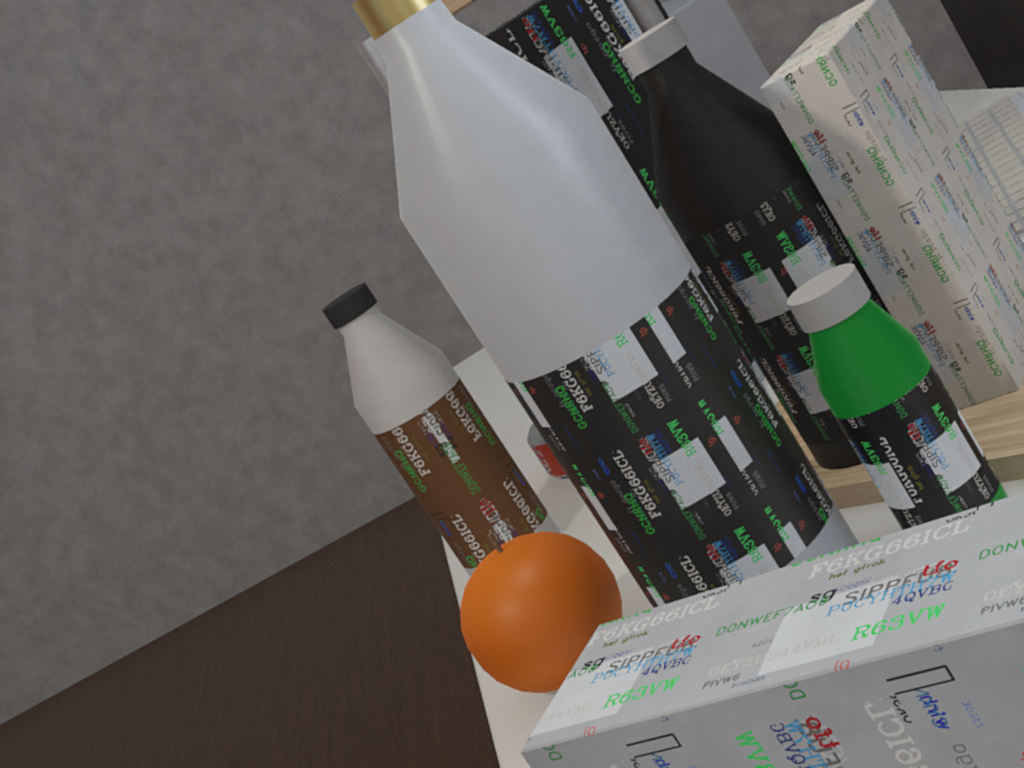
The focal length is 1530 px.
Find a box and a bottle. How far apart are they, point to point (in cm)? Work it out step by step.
Box: at (908, 196), depth ~ 67.0 cm
Bottle: at (745, 220), depth ~ 68.8 cm
Offset across the image ~ 6.9 cm
Depth offset = 68.8 - 67.0 = 1.8 cm
Total distance = sqrt(offset across the image**2 + depth offset**2) = sqrt(6.9**2 + 1.8**2) = 7.1 cm
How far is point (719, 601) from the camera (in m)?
0.538
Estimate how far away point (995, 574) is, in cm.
44.6
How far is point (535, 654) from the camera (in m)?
0.686
